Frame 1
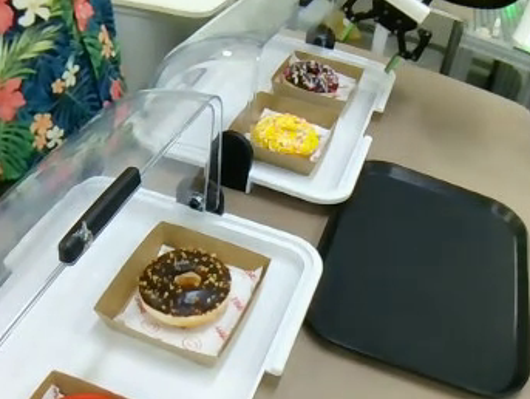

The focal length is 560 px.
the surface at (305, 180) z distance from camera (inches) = 29.1
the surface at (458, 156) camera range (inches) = 33.7
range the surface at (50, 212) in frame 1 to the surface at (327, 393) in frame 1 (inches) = 11.8
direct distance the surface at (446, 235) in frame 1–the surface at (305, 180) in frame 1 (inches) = 7.8
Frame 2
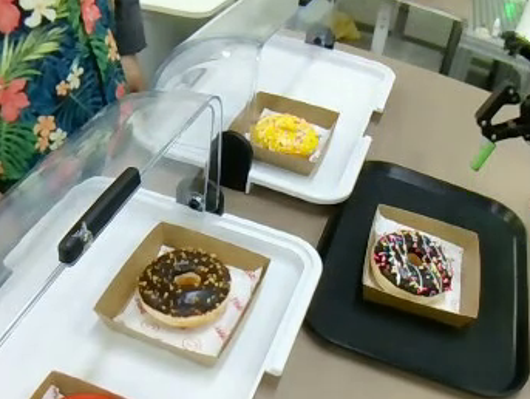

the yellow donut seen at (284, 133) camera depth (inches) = 30.3
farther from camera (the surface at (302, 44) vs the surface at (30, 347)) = surface at (302, 44)
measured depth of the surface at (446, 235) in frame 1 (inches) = 27.8
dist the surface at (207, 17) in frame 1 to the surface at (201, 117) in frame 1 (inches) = 30.6
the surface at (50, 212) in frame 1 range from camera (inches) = 14.6
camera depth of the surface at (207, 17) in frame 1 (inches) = 49.5
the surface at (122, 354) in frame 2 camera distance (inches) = 19.5
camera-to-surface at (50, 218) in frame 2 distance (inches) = 14.4
